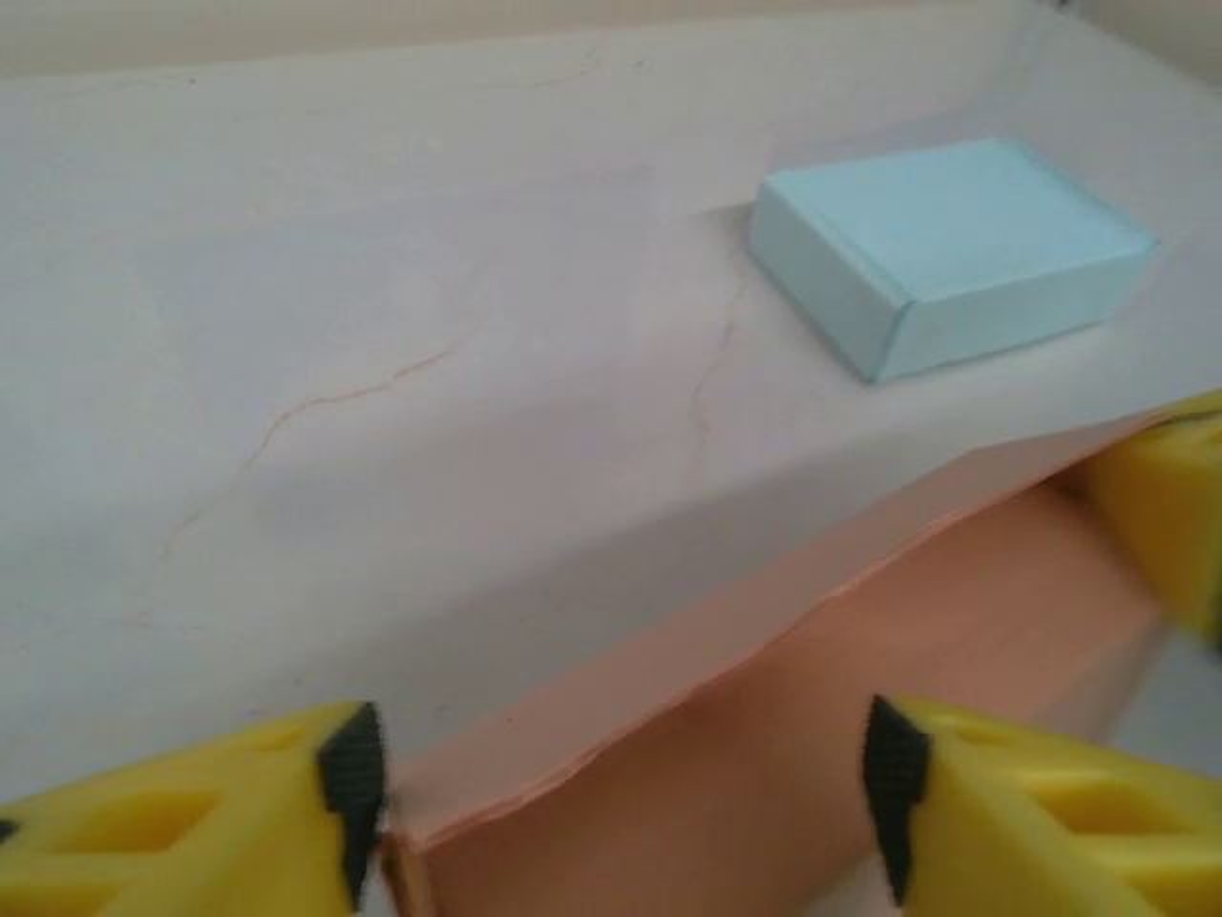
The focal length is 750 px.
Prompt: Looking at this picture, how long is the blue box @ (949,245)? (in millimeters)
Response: 170 mm.

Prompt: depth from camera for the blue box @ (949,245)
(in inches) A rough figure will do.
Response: 12 in.

